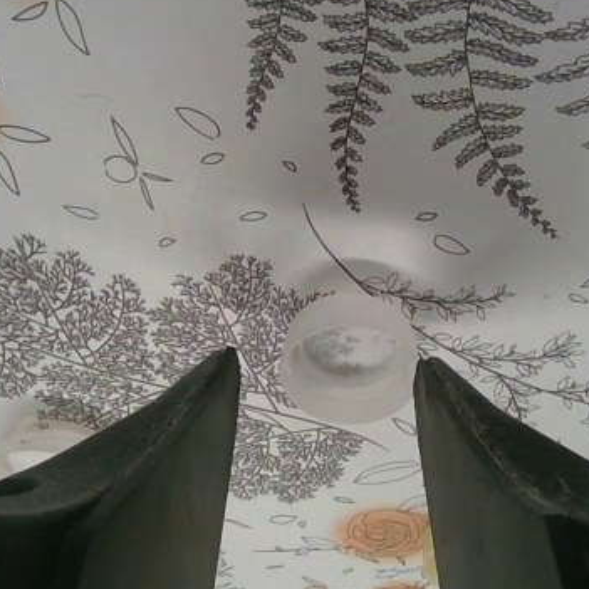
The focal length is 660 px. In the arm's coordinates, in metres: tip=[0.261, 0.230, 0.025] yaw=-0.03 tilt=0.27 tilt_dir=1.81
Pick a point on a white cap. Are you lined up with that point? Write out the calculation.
White cap: pixel (346, 354)
Spot straight below the gripper: (328, 335)
Gap right in the picture ≈ 0.004 m
Gap up in the picture ≈ -0.006 m
Picture right, in the arm's axes = (cos(yaw), sin(yaw)) = (cos(-0.03), sin(-0.03)) = (1.000, -0.030)
Picture up, in the arm's axes = (-sin(yaw), cos(yaw)) = (0.030, 1.000)
Move = gap right × picture right + gap up × picture up = 0.004 × (1.000, -0.030) + (-0.006) × (0.030, 1.000) = (0.004, -0.006) m
New position = tip + move = (0.261, 0.230) + (0.004, -0.006) = (0.265, 0.224) m
Distance to move = √(0.004² + (-0.006)²) = 0.007 m
Lined up (within 0.02 m)? 0.007 < 0.02, so yes
